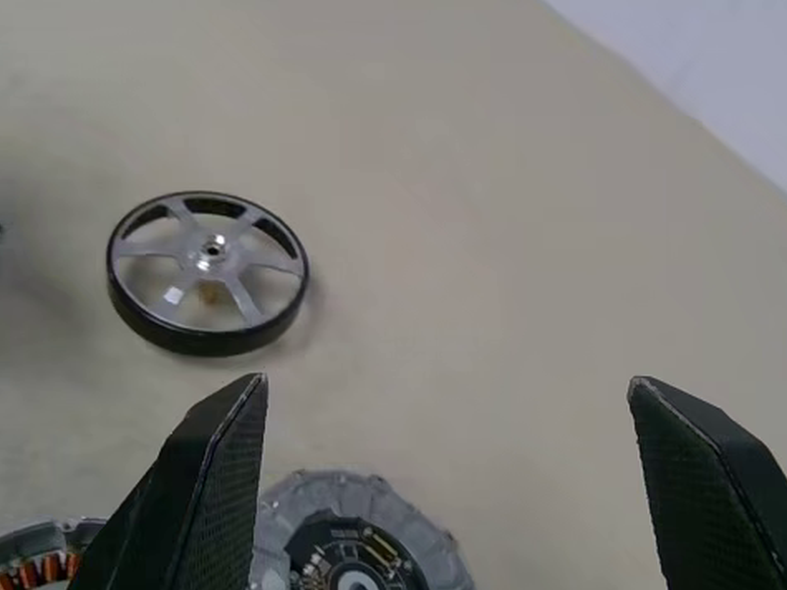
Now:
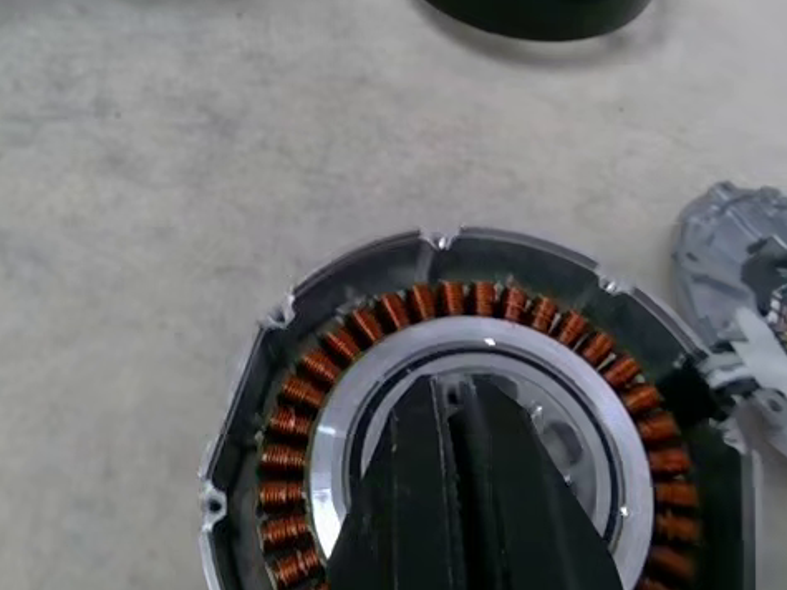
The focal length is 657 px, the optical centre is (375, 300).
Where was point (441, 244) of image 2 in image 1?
[70, 527]
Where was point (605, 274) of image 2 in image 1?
hidden
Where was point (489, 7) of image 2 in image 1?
[167, 329]
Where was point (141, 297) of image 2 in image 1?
out of view
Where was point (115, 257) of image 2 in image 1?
out of view
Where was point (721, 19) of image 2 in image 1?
[356, 328]
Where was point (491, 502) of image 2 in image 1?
on the gripper
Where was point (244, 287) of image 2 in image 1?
out of view
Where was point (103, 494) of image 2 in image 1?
out of view
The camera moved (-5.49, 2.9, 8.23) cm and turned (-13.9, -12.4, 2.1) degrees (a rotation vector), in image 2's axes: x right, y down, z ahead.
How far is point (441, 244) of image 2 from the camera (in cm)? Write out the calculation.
In image 1: (70, 527)
Lens distortion: small
Without the rotation = (70, 527) rotated by (13.9, 12.4, -2.1) degrees = (245, 357)
Disparity in x = 245 − 441 = -196 px
Pixels from centre = 245 − 375 = -130 px
Depth = (focal length × move right − pixels from centre × move ahead) / disparity = (657 × (-5.49) − (-130) × 8.23) / (-196) = (-3606.93 − (-1069.9)) / (-196) = -2537.03 / (-196) = 12.9 cm
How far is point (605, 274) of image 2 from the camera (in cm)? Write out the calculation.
In image 1: hidden, so can't triangulate
Depth ≈ 12.2 cm
